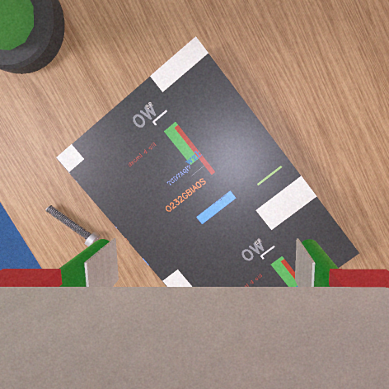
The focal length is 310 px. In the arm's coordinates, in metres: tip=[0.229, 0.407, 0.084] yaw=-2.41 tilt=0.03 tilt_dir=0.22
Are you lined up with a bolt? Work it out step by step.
Bolt: at (73, 226)
Spot straight below the gripper: (221, 212)
Offset right in the picture ≈ -0.145 m
Offset up in the picture ≈ -0.019 m
Picture right, in the arm's axes = (cos(yaw), sin(yaw)) = (cos(-2.41), sin(-2.41)) = (-0.744, -0.668)
Picture up, in the arm's axes = (-sin(yaw), cos(yaw)) = (0.668, -0.744)
Move = offset right * picture right + offset up * picture up = -0.145 * (-0.744, -0.668) + (-0.019) * (0.668, -0.744) = (0.095, 0.111) m
Target = tip + move = (0.229, 0.407) + (0.095, 0.111) = (0.324, 0.518) m
Distance to move = sqrt(0.095^2 + 0.111^2) = 0.146 m
Lined up (within 0.02 m)? 0.146 >= 0.02, so no
